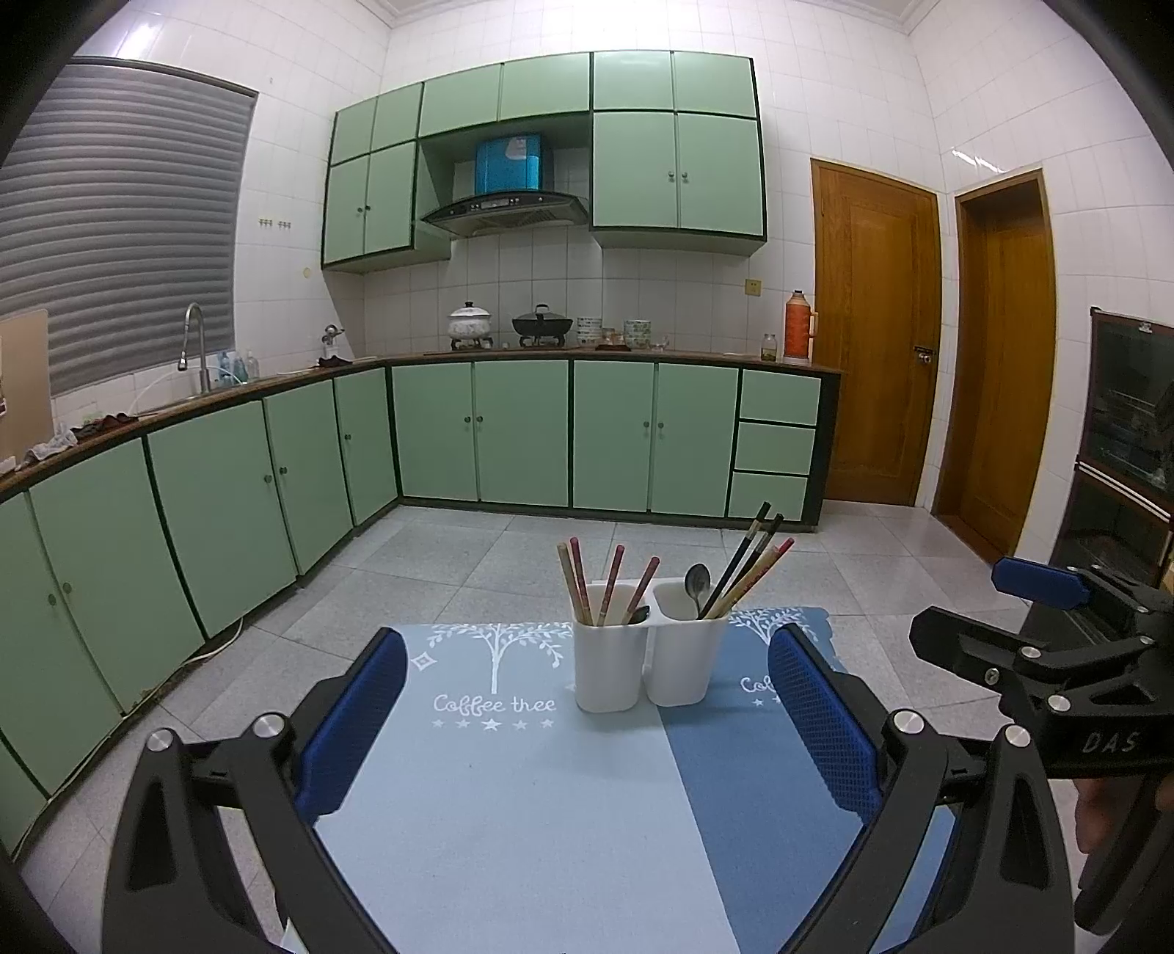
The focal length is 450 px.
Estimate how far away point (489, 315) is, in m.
2.164
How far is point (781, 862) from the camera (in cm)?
25.0
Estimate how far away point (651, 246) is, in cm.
204.4
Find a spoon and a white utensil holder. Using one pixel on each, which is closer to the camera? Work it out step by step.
Spoon: pixel (698, 574), depth ≈ 44.4 cm
White utensil holder: pixel (609, 654), depth ≈ 39.6 cm
Depths: 39.6 < 44.4
Answer: white utensil holder
